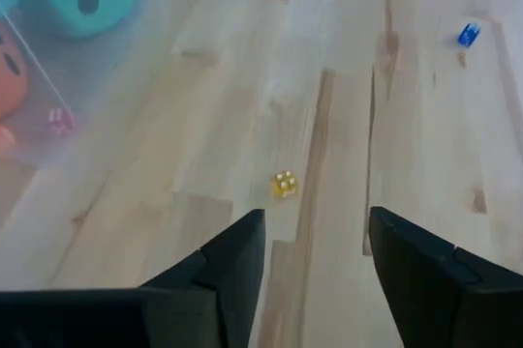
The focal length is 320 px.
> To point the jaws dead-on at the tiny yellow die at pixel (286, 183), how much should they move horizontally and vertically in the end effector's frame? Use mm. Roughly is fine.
left 16 millimetres, then down 28 millimetres
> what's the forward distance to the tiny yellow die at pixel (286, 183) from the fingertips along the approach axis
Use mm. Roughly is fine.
around 105 millimetres
